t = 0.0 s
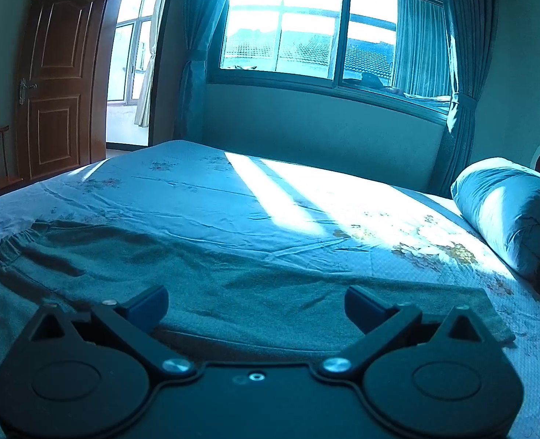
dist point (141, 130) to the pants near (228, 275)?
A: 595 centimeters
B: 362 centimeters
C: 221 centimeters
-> B
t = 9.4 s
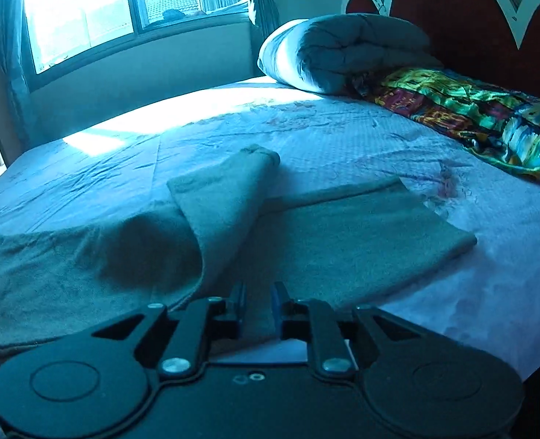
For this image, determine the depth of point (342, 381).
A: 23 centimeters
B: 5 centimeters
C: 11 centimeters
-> B
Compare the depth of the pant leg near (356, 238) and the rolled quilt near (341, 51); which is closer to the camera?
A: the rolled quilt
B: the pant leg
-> B
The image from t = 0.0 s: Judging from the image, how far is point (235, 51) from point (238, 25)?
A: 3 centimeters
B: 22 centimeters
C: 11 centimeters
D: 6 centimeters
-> B
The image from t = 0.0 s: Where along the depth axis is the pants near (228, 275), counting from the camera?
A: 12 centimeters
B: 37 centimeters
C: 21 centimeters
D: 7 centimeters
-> B
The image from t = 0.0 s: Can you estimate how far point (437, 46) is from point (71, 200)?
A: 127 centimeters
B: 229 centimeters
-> B
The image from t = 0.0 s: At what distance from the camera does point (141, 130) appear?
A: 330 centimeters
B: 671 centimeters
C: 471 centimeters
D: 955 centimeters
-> A
